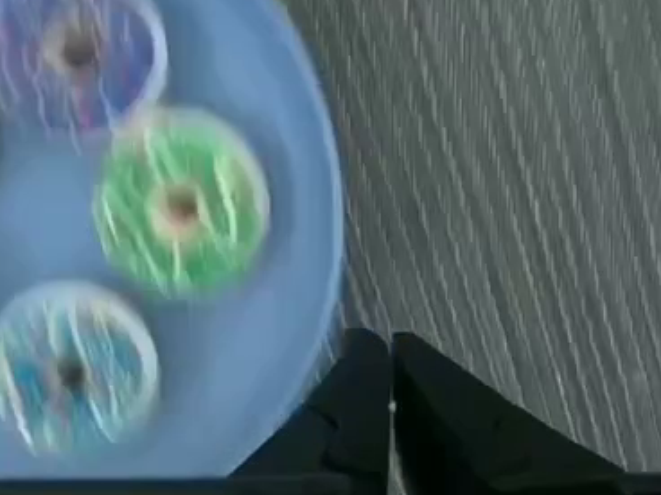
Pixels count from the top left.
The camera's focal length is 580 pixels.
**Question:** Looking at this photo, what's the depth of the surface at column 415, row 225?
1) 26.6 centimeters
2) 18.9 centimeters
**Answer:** 2

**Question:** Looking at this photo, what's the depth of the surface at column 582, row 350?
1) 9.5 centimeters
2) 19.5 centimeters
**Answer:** 2

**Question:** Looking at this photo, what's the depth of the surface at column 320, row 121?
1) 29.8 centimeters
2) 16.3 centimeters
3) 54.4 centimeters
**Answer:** 2

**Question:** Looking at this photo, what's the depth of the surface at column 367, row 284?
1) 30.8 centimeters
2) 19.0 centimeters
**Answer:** 2

